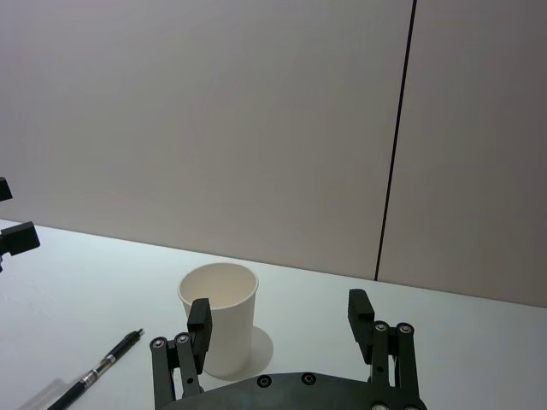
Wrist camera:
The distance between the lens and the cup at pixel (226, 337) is 36.8 centimetres.
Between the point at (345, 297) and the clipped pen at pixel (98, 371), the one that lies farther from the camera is the point at (345, 297).
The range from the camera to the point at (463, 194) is 46.4 centimetres.
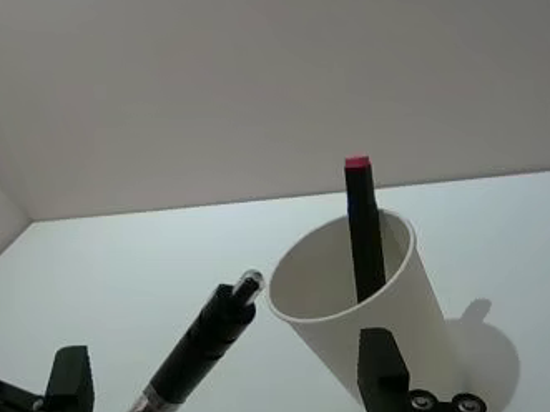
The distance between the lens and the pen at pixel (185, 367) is 17.4 centimetres.
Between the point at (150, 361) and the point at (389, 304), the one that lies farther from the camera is the point at (150, 361).
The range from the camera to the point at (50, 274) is 82.2 centimetres.
